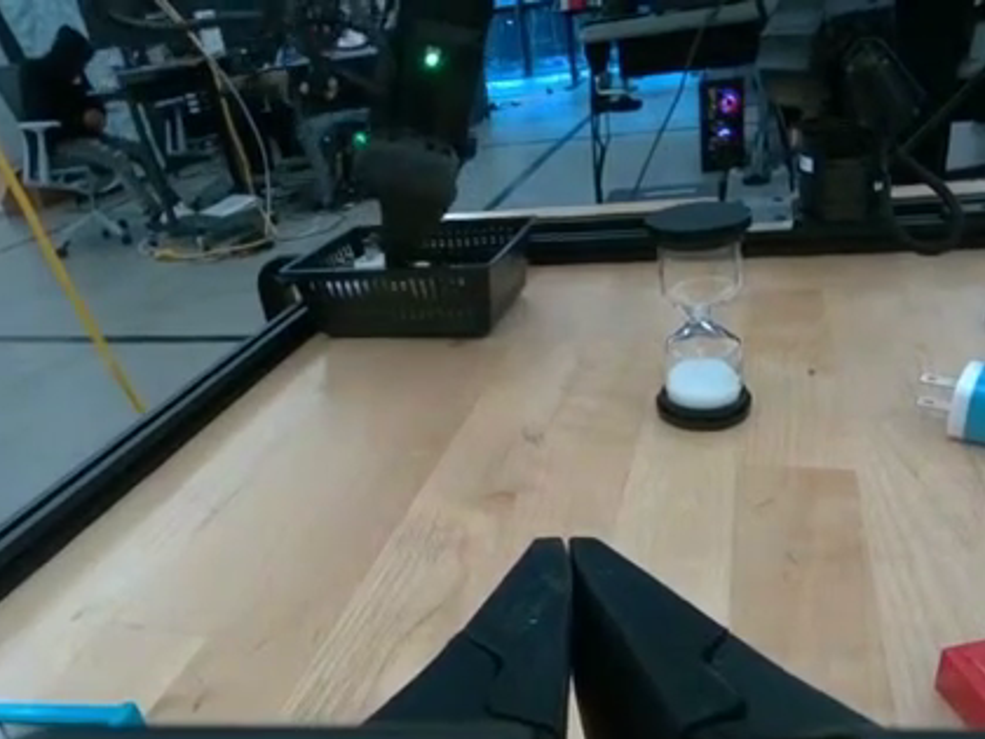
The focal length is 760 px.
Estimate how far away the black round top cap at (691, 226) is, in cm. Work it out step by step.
Actual size ≈ 4.3 cm
Edge pixels: (648, 226), (749, 226)
Size in pixels = 749 - 648 = 101 px
Depth = focal length * actual size / size in pixels = 760 * 4.3 / 101 = 32.4 cm
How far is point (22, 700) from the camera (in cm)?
27.3
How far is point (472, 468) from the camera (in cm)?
36.8
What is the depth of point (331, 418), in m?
0.435
